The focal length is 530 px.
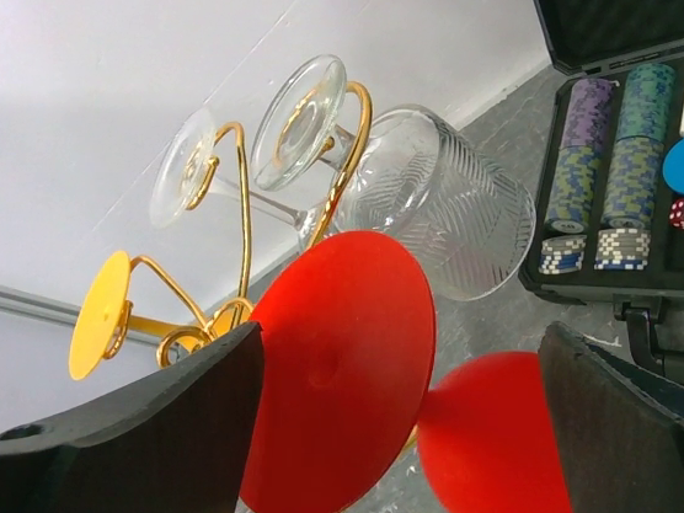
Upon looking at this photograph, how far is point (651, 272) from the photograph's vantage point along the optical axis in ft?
1.183

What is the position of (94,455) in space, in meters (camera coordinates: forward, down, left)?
(0.072, 0.026, 0.032)

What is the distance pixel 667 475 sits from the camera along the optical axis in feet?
0.231

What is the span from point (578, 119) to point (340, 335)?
1.285 feet

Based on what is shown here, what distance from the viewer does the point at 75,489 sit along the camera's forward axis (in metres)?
0.068

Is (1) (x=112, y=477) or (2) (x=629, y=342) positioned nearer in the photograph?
(1) (x=112, y=477)

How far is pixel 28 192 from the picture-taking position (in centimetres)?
75.5

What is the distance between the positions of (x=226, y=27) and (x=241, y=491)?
1.764 feet

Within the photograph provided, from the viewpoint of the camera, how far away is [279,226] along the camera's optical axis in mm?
833

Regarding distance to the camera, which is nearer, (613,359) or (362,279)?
(613,359)

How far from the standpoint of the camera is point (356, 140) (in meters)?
0.184

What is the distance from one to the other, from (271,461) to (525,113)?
1.766 feet

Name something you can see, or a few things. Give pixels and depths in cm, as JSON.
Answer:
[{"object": "bowl", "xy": [496, 448], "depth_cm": 17.4}]

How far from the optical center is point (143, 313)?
40.04 inches

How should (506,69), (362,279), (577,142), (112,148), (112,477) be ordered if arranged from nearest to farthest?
(112,477), (362,279), (577,142), (506,69), (112,148)

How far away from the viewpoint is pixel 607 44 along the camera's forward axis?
45.5 centimetres

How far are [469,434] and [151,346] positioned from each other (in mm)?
992

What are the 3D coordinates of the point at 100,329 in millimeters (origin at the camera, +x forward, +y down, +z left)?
(308, 40, 131)
